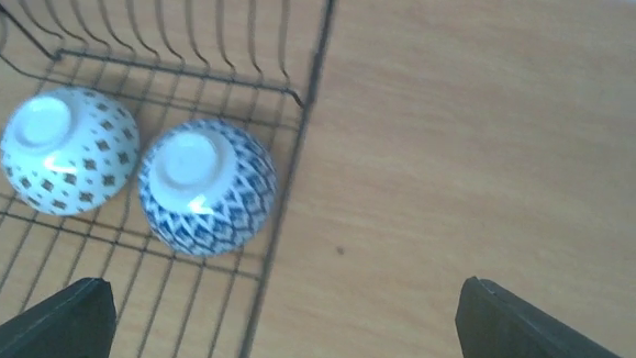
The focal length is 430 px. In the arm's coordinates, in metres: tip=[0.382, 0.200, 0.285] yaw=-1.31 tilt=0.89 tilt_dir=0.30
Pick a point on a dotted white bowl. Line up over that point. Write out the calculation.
Dotted white bowl: at (70, 142)
Where the gripper would land: (301, 340)
Error right in the picture ≈ -0.179 m
Error up in the picture ≈ 0.138 m
Picture right, in the arm's axes = (cos(yaw), sin(yaw)) = (cos(-1.31), sin(-1.31)) = (0.258, -0.966)
Picture up, in the arm's axes = (-sin(yaw), cos(yaw)) = (0.966, 0.258)
Move = error right · picture right + error up · picture up = -0.179 · (0.258, -0.966) + 0.138 · (0.966, 0.258) = (0.087, 0.209) m
Target = tip + move = (0.382, 0.200) + (0.087, 0.209) = (0.469, 0.409) m
Length of the move = √(0.087² + 0.209²) = 0.226 m
Lined up before the move (within 0.02 m)? 0.226 ≥ 0.02, so no
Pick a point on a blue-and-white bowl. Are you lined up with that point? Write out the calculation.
Blue-and-white bowl: at (207, 180)
Where the gripper would land: (301, 340)
Error right in the picture ≈ -0.067 m
Error up in the picture ≈ 0.104 m
Picture right, in the arm's axes = (cos(yaw), sin(yaw)) = (cos(-1.31), sin(-1.31)) = (0.258, -0.966)
Picture up, in the arm's axes = (-sin(yaw), cos(yaw)) = (0.966, 0.258)
Move = error right · picture right + error up · picture up = -0.067 · (0.258, -0.966) + 0.104 · (0.966, 0.258) = (0.083, 0.092) m
Target = tip + move = (0.382, 0.200) + (0.083, 0.092) = (0.465, 0.292) m
Length of the move = √(0.083² + 0.092²) = 0.124 m
Lined up (within 0.02 m)? 0.124 ≥ 0.02, so no
